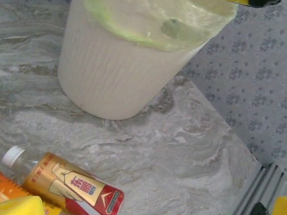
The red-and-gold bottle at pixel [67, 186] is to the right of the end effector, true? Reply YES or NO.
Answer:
NO
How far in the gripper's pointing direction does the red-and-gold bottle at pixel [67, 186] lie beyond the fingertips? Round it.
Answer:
approx. 18cm
